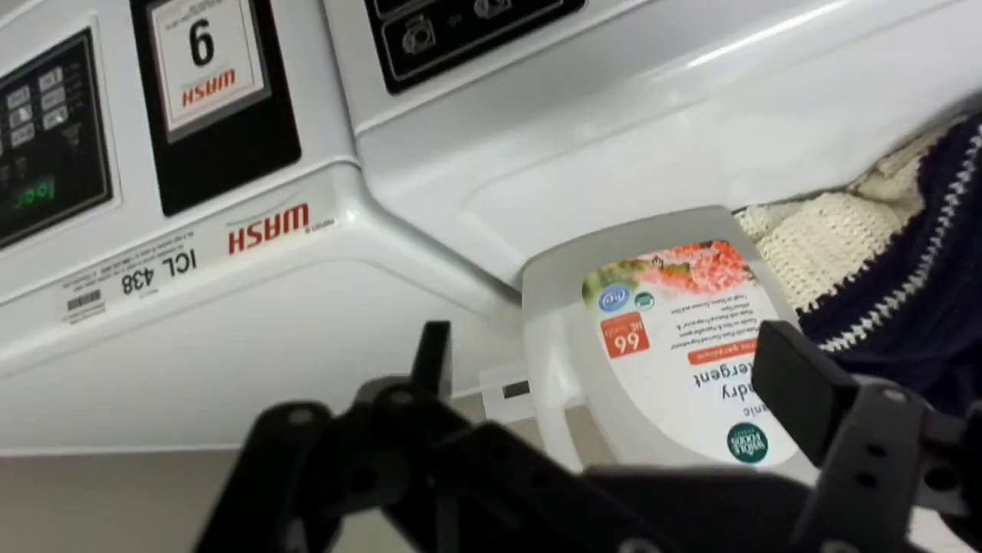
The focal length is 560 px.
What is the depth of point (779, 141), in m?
0.327
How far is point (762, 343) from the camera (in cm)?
15.6
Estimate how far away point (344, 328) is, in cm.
49.4
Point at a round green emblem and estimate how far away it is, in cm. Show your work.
Pixel: (746, 444)
Opposite edges: (727, 440), (768, 446)
Size in pixels = √((768 − 727)² + (446 − 440)²) = 41 px
Physical size ≈ 2.3 cm
Depth = focal length × physical size ÷ size in pixels = 560 × 2.3 ÷ 41 = 31.4 cm
